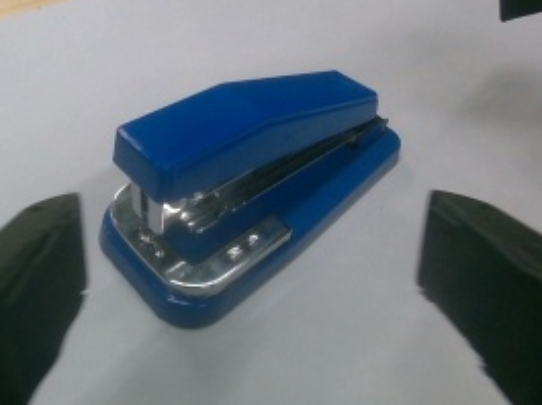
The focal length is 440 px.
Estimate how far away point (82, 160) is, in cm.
19.2
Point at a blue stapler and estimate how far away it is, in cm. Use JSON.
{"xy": [248, 162], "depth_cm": 13.4}
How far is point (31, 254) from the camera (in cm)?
6.6
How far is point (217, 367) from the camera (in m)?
0.135
